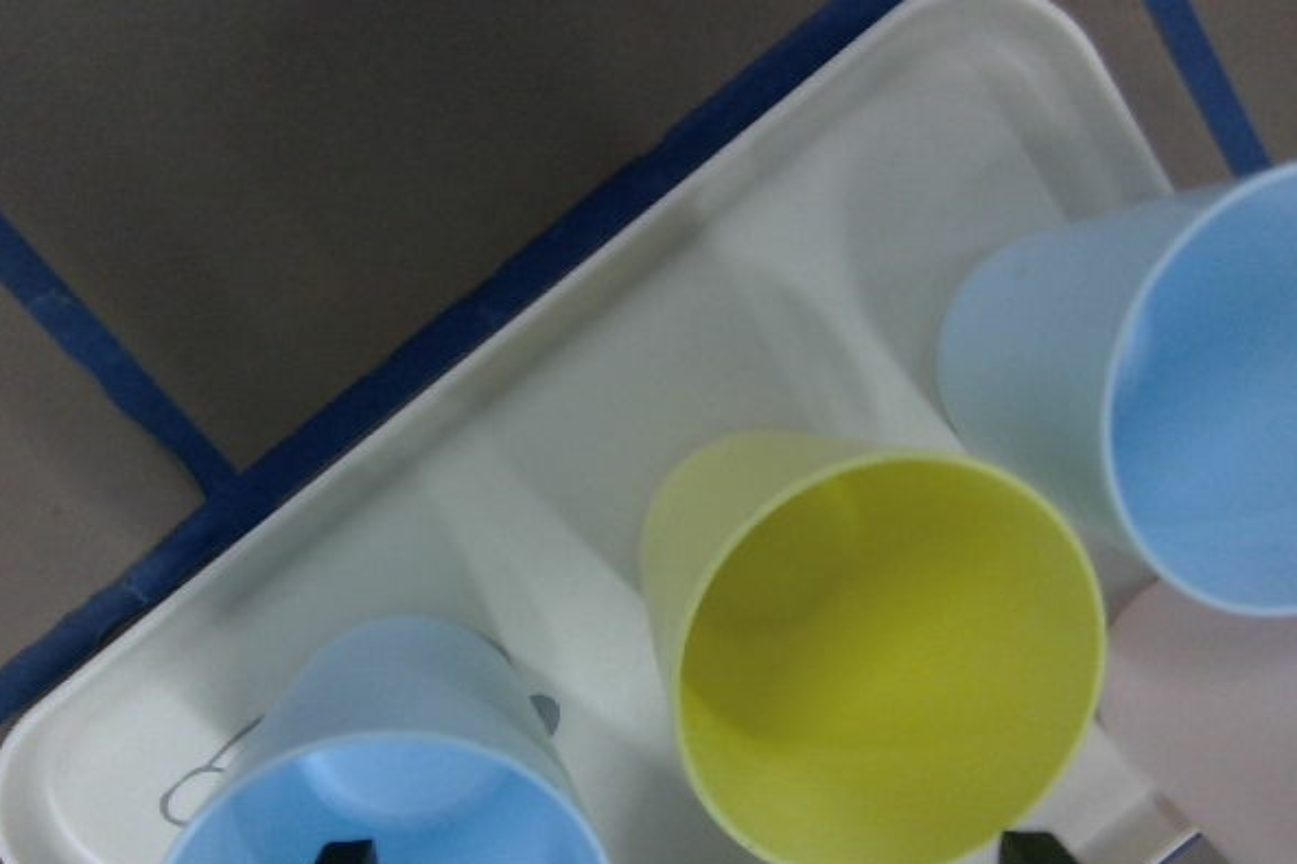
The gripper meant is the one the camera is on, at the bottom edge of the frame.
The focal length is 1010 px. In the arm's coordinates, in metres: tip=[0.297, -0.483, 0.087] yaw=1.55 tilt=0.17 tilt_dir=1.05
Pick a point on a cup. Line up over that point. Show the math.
Cup: at (1118, 348)
Going straight down, the gripper lands at: (601, 659)
Offset right in the picture ~ 0.071 m
Offset up in the picture ~ 0.078 m
Picture right, in the arm's axes = (cos(yaw), sin(yaw)) = (cos(1.55), sin(1.55)) = (0.021, 1.000)
Picture up, in the arm's axes = (-sin(yaw), cos(yaw)) = (-1.000, 0.021)
Move = offset right * picture right + offset up * picture up = 0.071 * (0.021, 1.000) + 0.078 * (-1.000, 0.021) = (-0.077, 0.073) m
New position = tip + move = (0.297, -0.483) + (-0.077, 0.073) = (0.220, -0.410) m
Distance to move = sqrt((-0.077)**2 + 0.073**2) = 0.106 m
Already lined up (within 0.02 m)? 0.106 >= 0.02, so no
